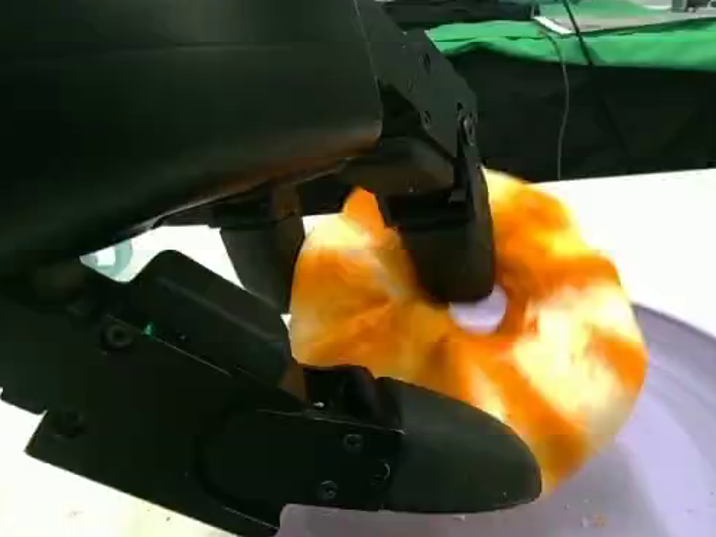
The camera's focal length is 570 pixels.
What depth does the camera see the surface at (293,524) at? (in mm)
Around 188 mm.
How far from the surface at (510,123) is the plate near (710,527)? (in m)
Around 0.649 m.
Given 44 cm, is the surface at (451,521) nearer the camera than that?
Yes.
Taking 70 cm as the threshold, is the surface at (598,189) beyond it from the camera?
No.
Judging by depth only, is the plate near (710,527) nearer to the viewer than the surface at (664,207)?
Yes.
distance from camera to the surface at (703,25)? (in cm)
Around 72.6 cm.
